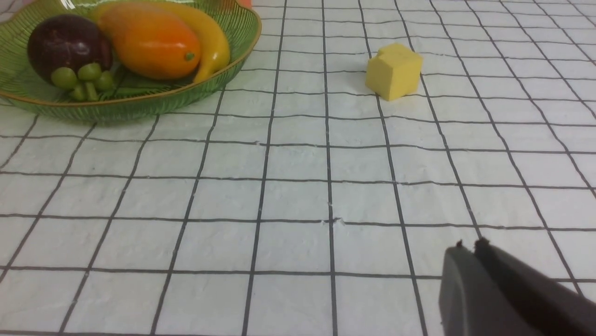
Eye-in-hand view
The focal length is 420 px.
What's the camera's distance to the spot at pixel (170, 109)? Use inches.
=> 14.1 inches
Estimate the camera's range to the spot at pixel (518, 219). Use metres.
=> 0.289 metres
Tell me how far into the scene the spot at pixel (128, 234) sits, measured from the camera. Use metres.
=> 0.272 metres
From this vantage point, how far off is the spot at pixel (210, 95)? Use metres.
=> 0.392 metres
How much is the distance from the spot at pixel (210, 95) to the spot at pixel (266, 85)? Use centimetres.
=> 5.5 centimetres
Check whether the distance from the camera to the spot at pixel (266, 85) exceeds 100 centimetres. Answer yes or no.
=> no
